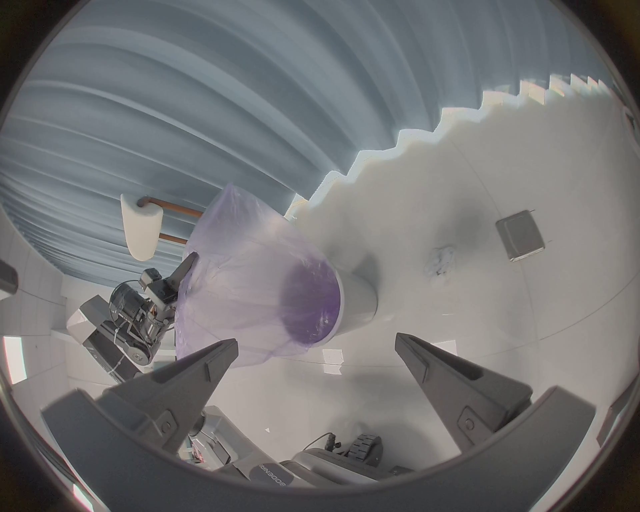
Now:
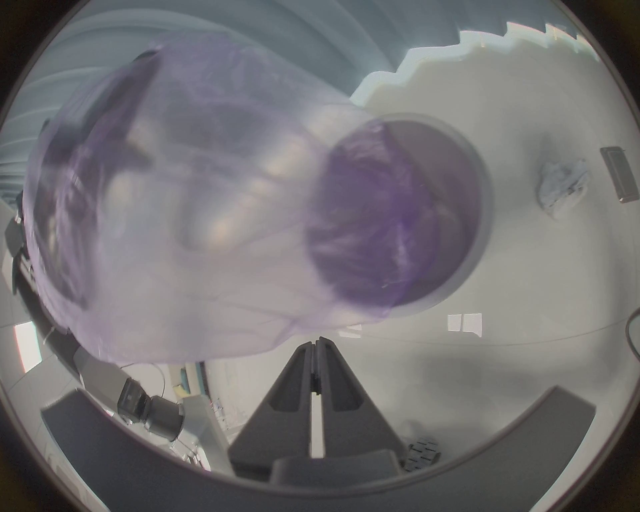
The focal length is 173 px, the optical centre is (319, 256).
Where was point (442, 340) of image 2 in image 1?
[367, 363]
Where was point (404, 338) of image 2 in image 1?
[345, 363]
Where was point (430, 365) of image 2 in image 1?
[362, 380]
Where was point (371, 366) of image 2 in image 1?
[328, 384]
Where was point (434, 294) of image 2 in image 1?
[324, 338]
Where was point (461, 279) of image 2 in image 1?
[332, 333]
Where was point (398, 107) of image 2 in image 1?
[344, 206]
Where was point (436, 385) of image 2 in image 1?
[368, 393]
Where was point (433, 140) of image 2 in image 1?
[331, 272]
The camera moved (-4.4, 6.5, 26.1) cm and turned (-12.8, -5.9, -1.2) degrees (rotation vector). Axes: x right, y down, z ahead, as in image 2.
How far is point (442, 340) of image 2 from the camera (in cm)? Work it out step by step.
In image 1: (367, 363)
Lens distortion: too large to triangulate
Estimated depth ≈ 27.9 cm
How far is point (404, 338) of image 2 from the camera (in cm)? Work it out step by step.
In image 1: (345, 363)
Lens distortion: too large to triangulate
Estimated depth ≈ 33.7 cm
